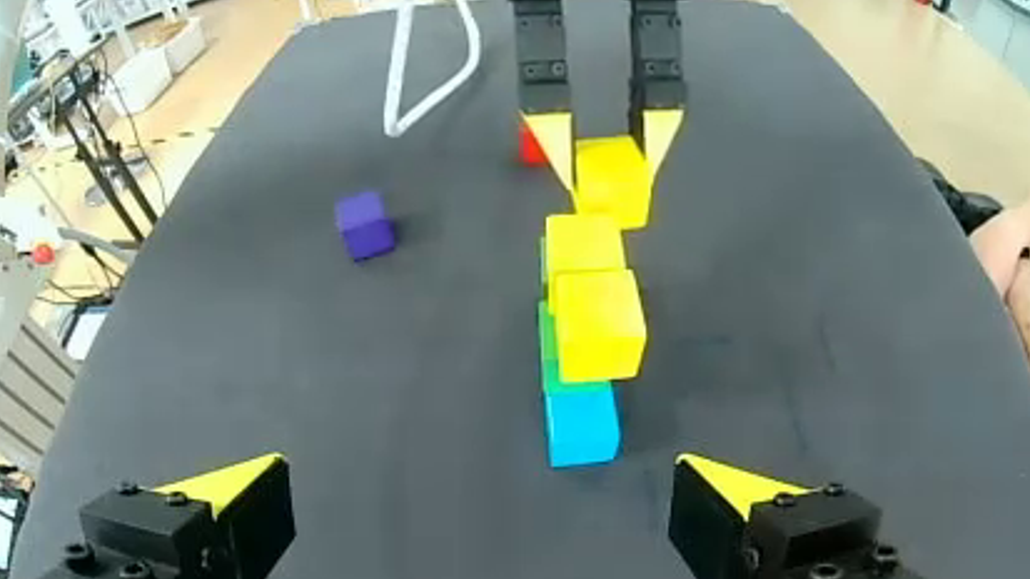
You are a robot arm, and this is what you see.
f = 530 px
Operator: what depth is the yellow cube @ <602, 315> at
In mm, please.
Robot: About 184 millimetres
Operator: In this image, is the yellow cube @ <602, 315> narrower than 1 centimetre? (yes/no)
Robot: No
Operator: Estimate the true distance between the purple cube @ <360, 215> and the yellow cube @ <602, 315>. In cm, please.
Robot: About 19.2 centimetres
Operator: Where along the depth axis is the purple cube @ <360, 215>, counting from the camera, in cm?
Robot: About 32.2 centimetres
